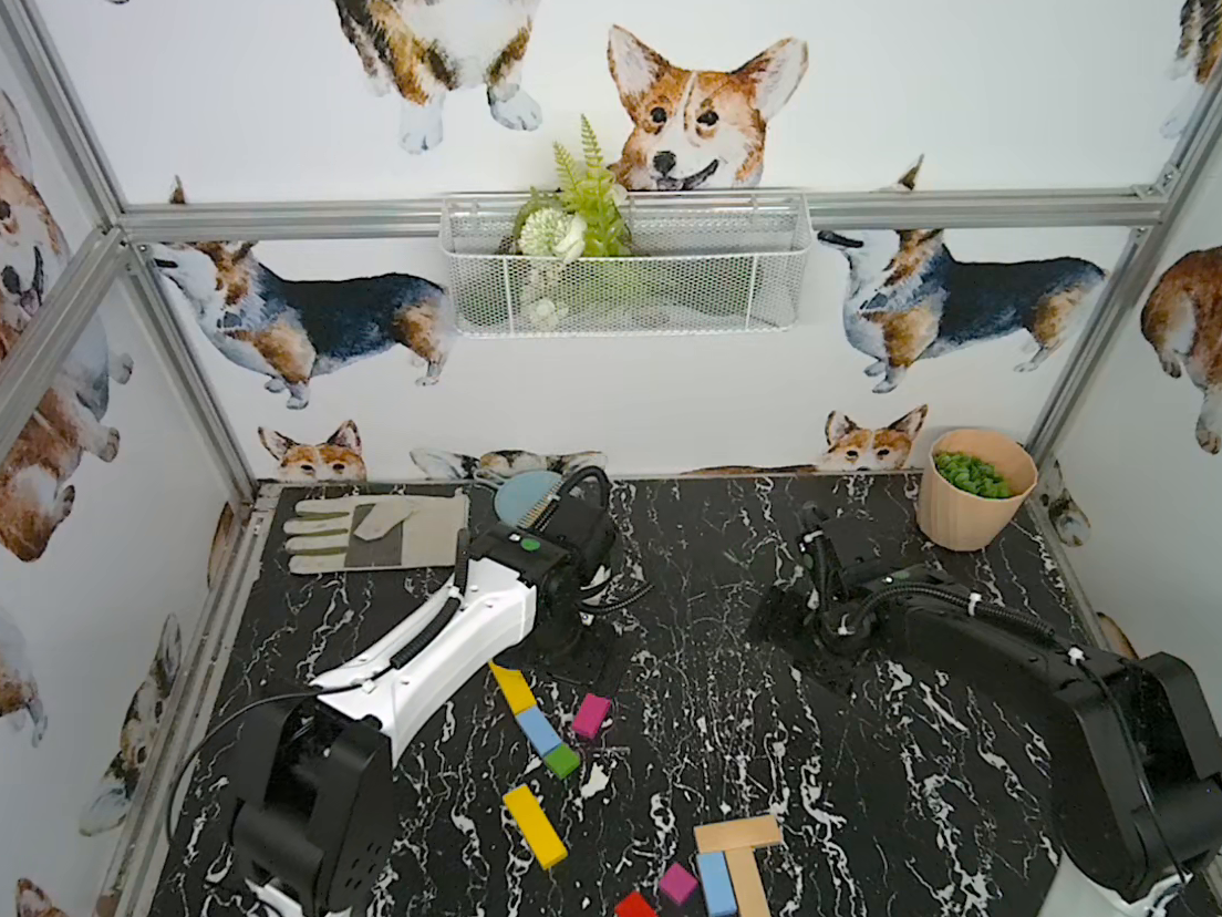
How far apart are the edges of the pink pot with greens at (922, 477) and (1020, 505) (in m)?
0.125
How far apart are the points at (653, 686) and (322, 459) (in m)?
0.618
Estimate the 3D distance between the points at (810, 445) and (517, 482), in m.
0.448
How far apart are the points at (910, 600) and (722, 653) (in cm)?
39.1
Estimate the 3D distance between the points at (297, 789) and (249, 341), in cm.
76.3
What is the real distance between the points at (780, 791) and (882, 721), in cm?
15.9
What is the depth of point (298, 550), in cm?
115.6
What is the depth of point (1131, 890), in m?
0.513
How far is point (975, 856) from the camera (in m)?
0.885
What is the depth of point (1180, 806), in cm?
50.4
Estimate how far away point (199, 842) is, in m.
0.901
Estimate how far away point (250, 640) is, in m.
1.074
